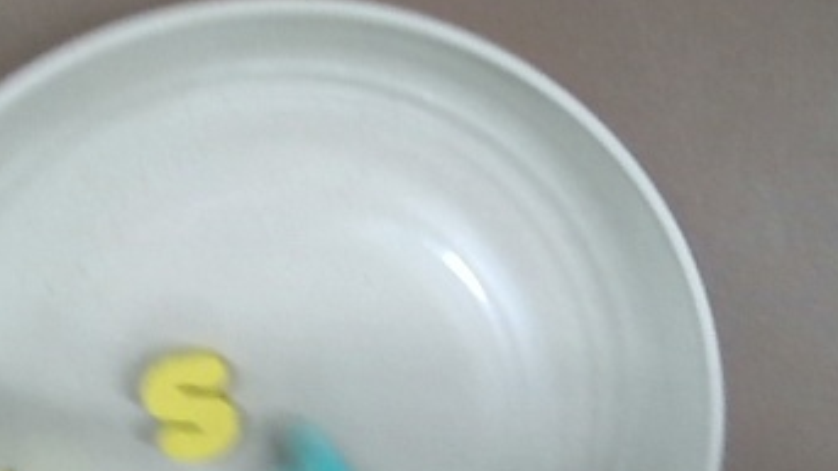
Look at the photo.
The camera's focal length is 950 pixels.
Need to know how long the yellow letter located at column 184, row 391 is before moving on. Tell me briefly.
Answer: Best guess, 2.6 centimetres.
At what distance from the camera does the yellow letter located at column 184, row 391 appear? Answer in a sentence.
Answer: The camera is 21.7 centimetres from the yellow letter located at column 184, row 391.
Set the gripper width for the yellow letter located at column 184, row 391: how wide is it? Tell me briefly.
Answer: Maybe 1.7 centimetres.
